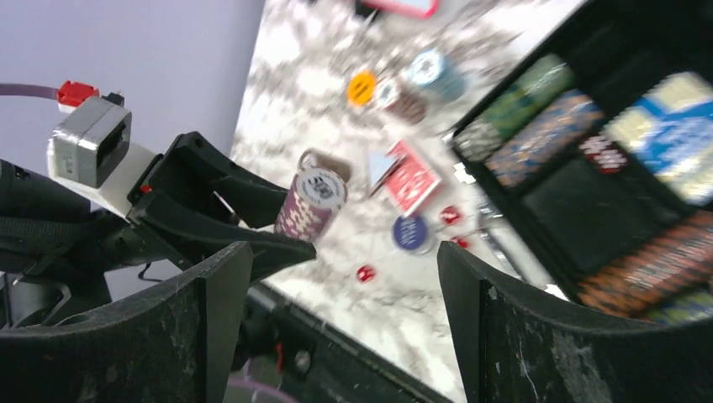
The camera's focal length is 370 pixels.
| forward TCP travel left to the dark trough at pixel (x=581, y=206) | 5.4 inches |
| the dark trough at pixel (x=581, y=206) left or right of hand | right |
